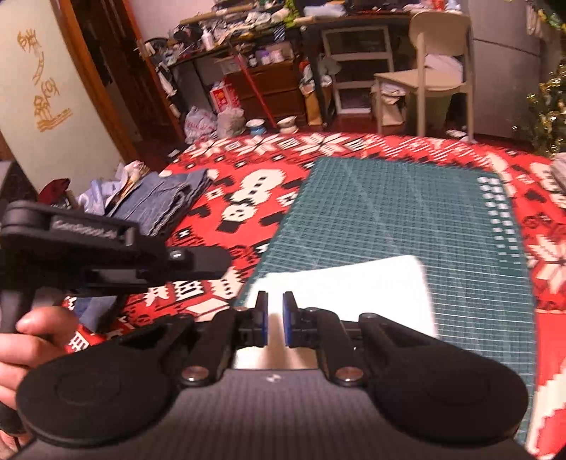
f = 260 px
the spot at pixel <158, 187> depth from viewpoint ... 41.9 centimetres.
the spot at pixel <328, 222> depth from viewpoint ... 30.1 centimetres.
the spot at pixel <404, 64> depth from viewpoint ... 130.5 centimetres.
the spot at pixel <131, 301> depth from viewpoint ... 29.1 centimetres.
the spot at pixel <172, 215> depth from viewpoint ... 36.9 centimetres.
